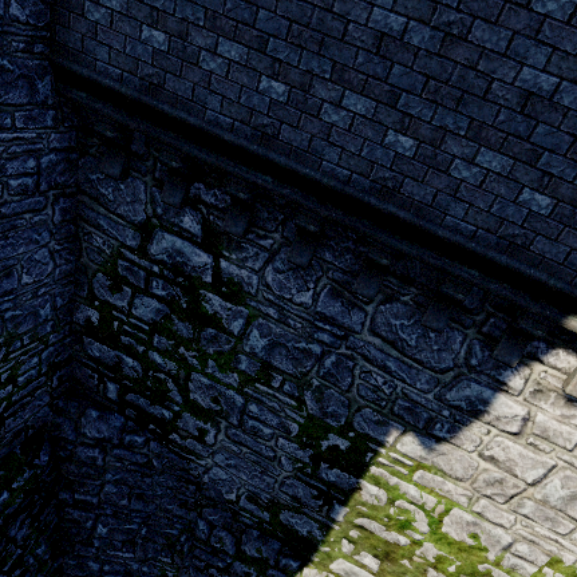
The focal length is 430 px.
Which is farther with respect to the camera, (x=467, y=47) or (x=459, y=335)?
(x=459, y=335)

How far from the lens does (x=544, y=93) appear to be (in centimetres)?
385

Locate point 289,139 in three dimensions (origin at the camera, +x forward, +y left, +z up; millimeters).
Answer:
(4957, -44, 1660)

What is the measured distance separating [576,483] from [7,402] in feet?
30.1

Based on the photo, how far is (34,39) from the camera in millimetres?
5498

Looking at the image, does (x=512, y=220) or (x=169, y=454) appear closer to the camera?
(x=512, y=220)

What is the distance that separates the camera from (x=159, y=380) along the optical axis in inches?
319

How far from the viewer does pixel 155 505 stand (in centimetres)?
934

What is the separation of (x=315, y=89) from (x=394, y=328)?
10.4 ft

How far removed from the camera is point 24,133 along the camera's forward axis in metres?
5.89

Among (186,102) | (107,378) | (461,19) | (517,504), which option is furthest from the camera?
(107,378)

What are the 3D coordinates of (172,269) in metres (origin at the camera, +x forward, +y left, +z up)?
(6.98, 1.79, 0.27)

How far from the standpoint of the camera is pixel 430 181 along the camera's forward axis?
4519mm

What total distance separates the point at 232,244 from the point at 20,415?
17.5 ft

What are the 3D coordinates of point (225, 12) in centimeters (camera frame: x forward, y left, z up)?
(473, 62, 286)

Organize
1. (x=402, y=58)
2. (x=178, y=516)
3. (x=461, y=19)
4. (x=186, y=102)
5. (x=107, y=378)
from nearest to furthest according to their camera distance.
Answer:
1. (x=461, y=19)
2. (x=402, y=58)
3. (x=186, y=102)
4. (x=107, y=378)
5. (x=178, y=516)

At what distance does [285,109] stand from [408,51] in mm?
1399

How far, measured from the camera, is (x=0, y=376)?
7309 millimetres

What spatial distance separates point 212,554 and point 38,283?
21.6 feet

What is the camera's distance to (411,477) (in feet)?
22.1

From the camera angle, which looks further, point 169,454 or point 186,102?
point 169,454

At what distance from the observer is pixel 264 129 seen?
503 cm

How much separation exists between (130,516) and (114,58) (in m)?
8.81
